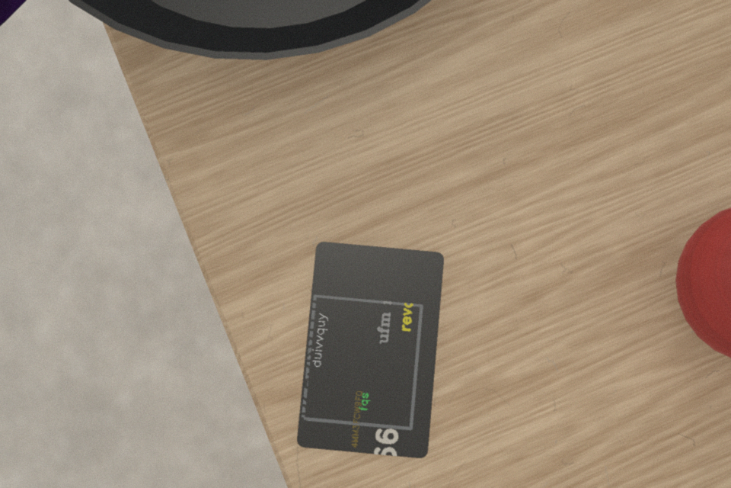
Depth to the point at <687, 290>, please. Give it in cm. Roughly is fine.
58
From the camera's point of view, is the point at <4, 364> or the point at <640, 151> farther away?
point at <4, 364>
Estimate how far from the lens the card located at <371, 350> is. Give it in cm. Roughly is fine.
61
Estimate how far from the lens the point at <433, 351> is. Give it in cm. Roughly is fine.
61
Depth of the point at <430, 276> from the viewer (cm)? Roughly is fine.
62
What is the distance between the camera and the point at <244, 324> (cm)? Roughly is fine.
62
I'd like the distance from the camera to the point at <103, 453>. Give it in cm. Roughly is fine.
147
